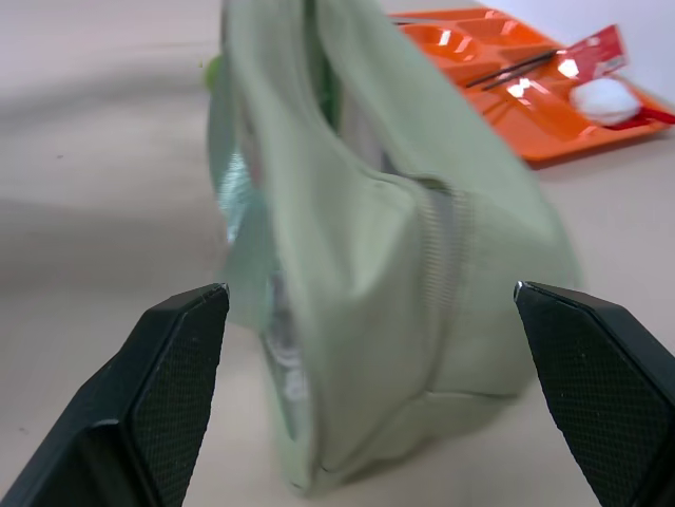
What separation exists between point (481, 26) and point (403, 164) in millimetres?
596

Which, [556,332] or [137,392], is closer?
[137,392]

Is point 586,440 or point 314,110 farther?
point 314,110

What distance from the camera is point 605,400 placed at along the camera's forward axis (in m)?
0.070

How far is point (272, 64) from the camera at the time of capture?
0.581ft

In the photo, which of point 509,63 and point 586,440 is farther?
point 509,63

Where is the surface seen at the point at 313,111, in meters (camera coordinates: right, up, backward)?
(-0.008, 0.059, -0.172)

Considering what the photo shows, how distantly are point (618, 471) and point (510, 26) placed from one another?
698mm

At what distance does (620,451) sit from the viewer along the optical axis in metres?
0.067

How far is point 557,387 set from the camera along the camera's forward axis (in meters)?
0.084

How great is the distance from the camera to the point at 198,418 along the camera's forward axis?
0.080 metres

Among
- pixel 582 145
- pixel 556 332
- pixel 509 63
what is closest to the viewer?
pixel 556 332

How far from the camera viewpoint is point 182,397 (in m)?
0.072

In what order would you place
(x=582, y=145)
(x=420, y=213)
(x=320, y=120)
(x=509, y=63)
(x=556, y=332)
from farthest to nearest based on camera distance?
(x=509, y=63)
(x=582, y=145)
(x=320, y=120)
(x=420, y=213)
(x=556, y=332)

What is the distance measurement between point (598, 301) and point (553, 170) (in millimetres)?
355

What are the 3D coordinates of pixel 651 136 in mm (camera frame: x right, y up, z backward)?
(349, 129, -450)

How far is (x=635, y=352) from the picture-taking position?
0.065 meters

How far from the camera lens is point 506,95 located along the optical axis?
48.0 cm

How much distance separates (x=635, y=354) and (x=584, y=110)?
48.1 centimetres

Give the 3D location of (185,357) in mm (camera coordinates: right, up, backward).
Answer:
(-26, -18, -74)

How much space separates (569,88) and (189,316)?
54.7 cm

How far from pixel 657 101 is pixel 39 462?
658 mm

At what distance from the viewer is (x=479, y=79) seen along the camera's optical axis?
49.0cm
